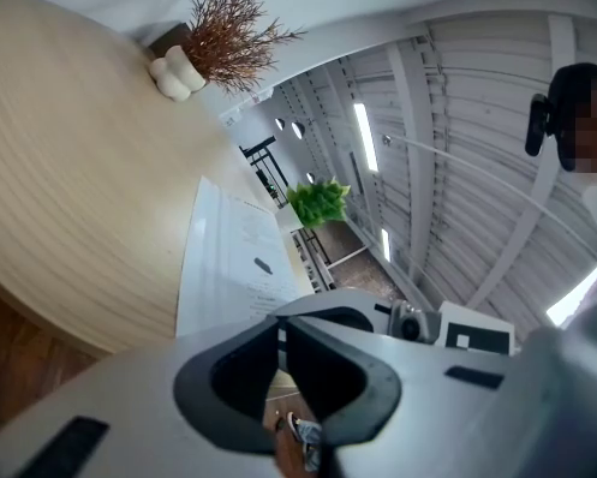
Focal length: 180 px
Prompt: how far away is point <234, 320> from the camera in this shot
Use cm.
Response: approximately 15.8 centimetres

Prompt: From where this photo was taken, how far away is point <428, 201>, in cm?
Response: approximately 263.0 centimetres

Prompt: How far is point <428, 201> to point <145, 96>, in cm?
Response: approximately 344.2 centimetres

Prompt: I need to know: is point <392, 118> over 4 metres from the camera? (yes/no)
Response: no

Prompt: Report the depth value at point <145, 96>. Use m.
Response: approximately 0.180 metres

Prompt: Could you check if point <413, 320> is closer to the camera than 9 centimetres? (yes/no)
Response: no

